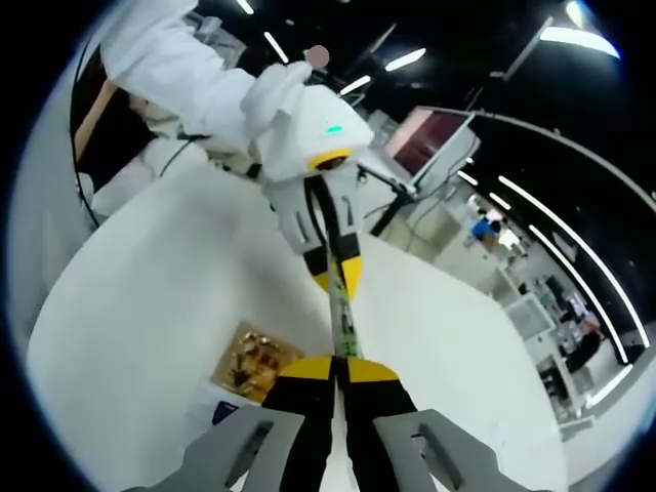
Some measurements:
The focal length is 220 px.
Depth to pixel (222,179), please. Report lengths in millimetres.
approx. 329 mm

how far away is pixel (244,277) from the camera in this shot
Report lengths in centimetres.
approx. 21.3 cm

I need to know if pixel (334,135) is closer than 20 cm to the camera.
yep

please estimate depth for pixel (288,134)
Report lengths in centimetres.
approx. 10.7 cm

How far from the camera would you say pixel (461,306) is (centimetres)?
approx. 47.2 cm

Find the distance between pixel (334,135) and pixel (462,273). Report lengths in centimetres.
approx. 254.9 cm

